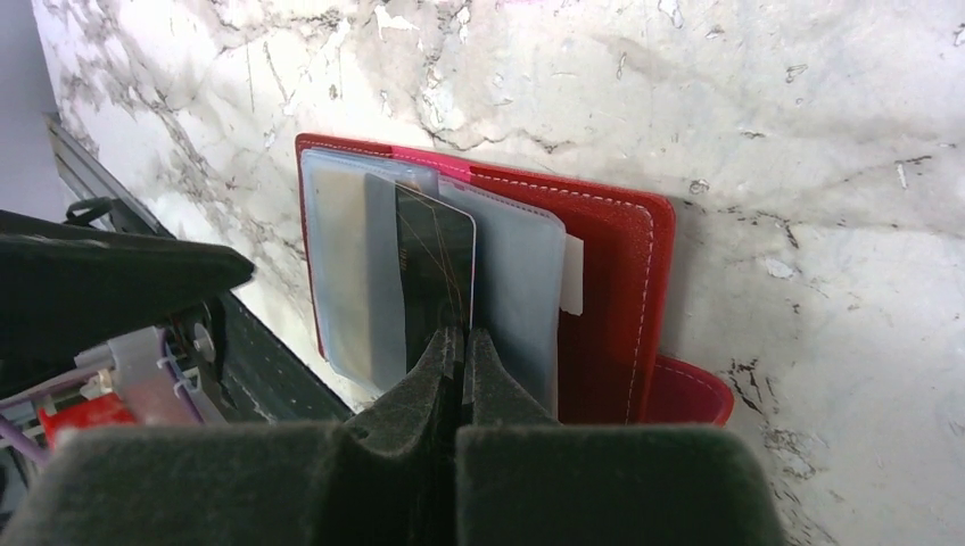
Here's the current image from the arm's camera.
Operator: Fingertips to the black card at (436, 256): how far in meters? A rough figure will do.
Robot: Approximately 0.03 m
